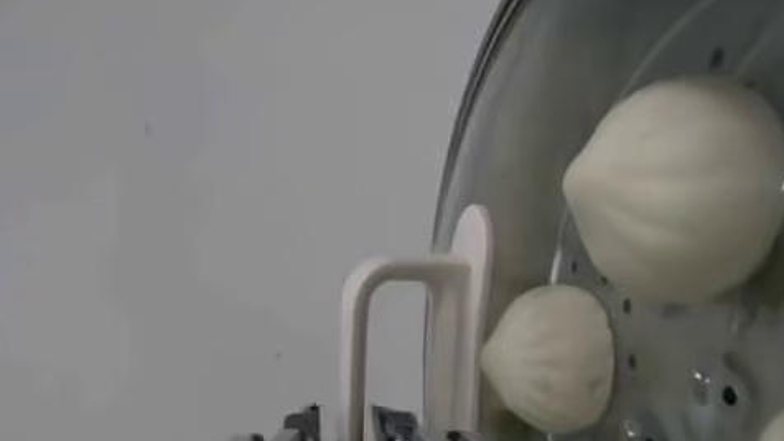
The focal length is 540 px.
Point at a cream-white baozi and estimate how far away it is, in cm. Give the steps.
Location: (679, 143)
Opposite edges: (598, 127), (769, 250)
Span in the image = sqrt((769 - 598)**2 + (250 - 127)**2) = 211 px
Physical span ~ 6.7 cm
Depth = focal length * physical span / span in the image = 540 * 6.7 / 211 = 17.1 cm
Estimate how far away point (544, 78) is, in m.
0.24
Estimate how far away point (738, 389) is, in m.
0.18
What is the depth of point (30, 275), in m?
0.55
